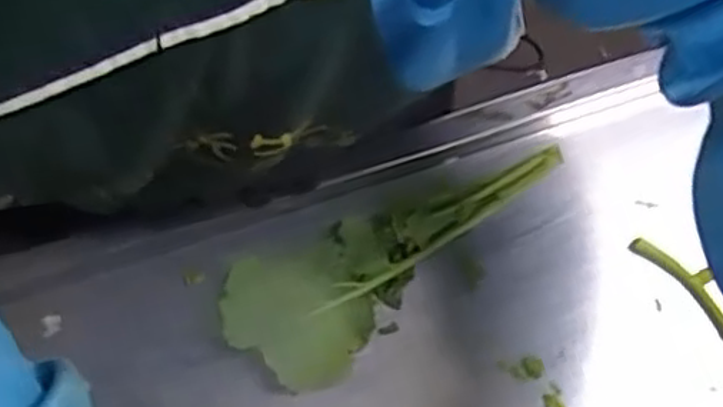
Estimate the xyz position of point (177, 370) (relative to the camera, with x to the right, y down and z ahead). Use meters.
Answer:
(-0.123, 0.113, 0.599)

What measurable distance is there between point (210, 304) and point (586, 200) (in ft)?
0.893

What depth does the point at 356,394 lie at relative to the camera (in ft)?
1.945

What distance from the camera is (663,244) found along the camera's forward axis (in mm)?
601

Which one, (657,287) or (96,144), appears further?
(657,287)

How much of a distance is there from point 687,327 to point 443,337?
171 mm

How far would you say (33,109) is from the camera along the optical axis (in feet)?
0.900

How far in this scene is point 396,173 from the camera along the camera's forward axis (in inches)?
23.93

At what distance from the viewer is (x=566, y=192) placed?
0.614 m

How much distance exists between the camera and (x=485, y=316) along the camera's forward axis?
600 mm

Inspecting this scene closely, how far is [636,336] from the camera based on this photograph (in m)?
0.594

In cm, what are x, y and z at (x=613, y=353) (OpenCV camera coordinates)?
(17.3, 10.3, 59.1)

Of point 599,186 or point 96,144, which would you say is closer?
point 96,144

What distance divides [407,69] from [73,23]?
0.454ft

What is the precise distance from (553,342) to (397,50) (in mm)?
325

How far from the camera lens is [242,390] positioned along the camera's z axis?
1.962 feet

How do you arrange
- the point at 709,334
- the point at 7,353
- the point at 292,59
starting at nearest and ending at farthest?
the point at 292,59 < the point at 7,353 < the point at 709,334

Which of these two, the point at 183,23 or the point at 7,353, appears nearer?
the point at 183,23

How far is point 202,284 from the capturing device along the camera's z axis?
24.06 inches

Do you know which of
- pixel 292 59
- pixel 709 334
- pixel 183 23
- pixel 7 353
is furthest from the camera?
pixel 709 334

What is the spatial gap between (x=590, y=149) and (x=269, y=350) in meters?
0.265

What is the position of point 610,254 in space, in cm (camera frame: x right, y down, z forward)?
(17.5, 3.6, 60.9)

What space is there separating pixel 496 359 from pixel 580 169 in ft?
0.486
